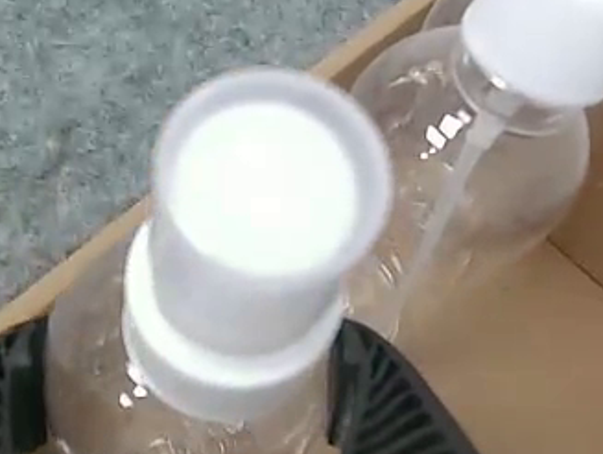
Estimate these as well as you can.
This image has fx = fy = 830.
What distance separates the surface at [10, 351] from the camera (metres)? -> 0.117 m.
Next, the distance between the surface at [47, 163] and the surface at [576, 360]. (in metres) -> 0.170 m.
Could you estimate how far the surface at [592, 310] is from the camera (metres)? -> 0.251 m.
